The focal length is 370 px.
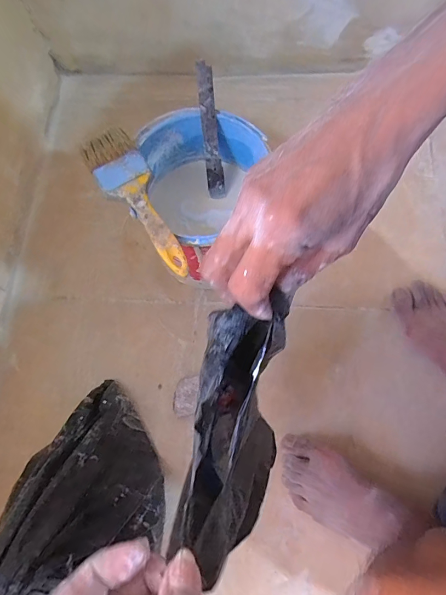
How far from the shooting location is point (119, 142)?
1.434 ft

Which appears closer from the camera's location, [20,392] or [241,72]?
[20,392]

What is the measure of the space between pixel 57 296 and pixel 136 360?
0.170 meters

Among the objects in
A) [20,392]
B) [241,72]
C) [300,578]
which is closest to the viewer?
[300,578]

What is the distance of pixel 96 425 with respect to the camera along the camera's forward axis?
0.462 m

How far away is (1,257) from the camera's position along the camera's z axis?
1.923 ft

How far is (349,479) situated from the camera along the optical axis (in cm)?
46.3

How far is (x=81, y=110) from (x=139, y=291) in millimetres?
376

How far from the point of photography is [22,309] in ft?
1.924

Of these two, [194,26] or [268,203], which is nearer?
[268,203]

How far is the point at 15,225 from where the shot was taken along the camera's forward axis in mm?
612

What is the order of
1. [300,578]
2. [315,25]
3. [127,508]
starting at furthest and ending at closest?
[315,25] → [300,578] → [127,508]

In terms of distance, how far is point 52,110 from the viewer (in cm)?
69.2

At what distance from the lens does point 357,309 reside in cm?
58.3

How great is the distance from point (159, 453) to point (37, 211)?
1.492 ft

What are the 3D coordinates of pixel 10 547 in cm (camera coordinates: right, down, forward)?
(-19.0, 22.3, 33.2)

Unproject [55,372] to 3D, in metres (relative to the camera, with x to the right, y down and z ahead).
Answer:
(-0.257, 0.115, 0.567)

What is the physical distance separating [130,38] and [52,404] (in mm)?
643

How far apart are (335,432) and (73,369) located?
40.4cm

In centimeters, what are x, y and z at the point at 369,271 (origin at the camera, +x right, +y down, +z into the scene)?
(23.4, -4.2, 59.3)

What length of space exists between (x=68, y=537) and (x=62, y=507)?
1.17 inches

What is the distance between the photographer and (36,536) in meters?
0.349

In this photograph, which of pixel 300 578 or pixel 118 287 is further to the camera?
pixel 118 287
